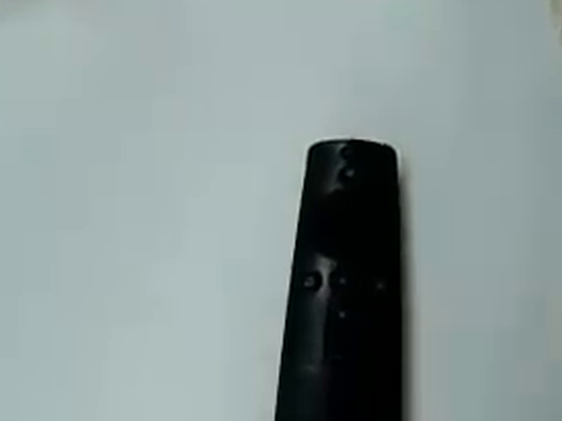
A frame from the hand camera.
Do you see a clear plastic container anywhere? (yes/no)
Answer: No
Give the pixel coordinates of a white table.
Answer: (33, 239)
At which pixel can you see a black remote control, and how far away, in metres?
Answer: (335, 341), 0.114 m
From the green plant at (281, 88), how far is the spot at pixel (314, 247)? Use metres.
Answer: Not visible
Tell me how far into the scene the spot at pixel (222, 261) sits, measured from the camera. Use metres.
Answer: ~0.166 m
